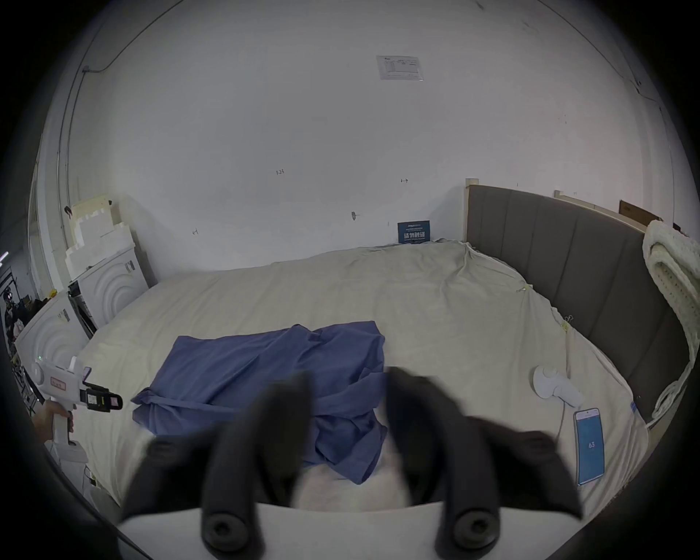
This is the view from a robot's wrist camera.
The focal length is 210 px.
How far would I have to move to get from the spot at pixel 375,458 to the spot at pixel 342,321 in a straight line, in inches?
13.7 in
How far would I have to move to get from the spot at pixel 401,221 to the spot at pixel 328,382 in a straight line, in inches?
35.4 in
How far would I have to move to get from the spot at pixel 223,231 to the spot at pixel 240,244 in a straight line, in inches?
5.2 in
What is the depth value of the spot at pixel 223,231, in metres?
1.044 m
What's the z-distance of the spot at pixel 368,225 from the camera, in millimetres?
1047 mm
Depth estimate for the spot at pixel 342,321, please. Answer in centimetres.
53.8 cm
